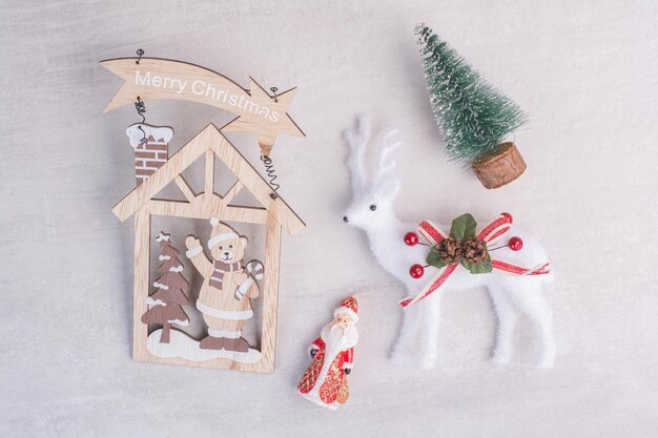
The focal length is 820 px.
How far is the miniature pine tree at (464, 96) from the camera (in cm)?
42.1
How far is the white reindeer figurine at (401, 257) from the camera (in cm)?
44.7
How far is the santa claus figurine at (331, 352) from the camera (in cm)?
45.0
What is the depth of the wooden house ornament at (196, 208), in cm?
44.1
